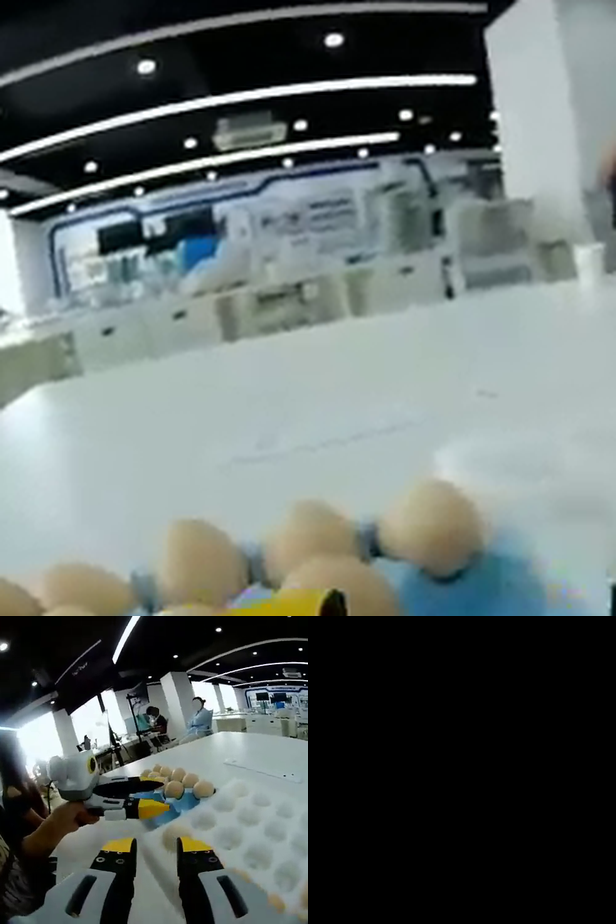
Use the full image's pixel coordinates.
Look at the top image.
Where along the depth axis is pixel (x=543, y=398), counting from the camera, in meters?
The depth is 0.406 meters.
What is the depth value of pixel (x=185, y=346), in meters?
Approximately 2.645 meters.
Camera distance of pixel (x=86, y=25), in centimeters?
The depth is 327.9 centimeters.
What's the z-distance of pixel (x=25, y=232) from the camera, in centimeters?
The camera is 692.7 centimeters from pixel (x=25, y=232).
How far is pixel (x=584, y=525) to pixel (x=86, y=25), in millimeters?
I'd say 4231 millimeters.
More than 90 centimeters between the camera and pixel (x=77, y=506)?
No.
